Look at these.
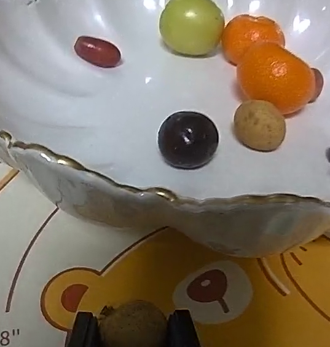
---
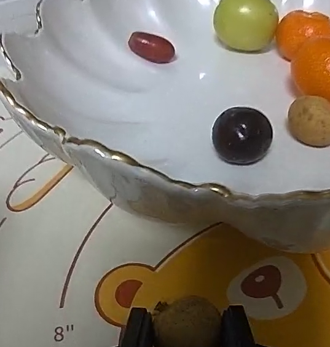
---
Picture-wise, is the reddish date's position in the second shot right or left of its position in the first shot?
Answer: Right
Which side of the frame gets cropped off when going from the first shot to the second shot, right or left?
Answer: Right
